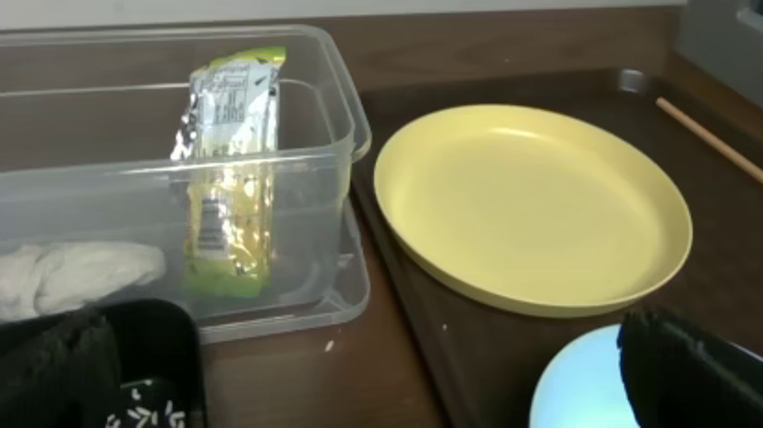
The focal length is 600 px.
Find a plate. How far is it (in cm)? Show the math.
Location: (536, 212)
Opposite edges: (375, 167), (685, 255)
Span in the image = √((685 - 375)² + (255 - 167)²) = 322 px
True span ≈ 18.0 cm
Depth = focal length · true span / span in the image = 600 · 18.0 / 322 = 33.5 cm
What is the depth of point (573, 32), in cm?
61.8
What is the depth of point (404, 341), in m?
0.29
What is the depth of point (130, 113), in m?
0.35
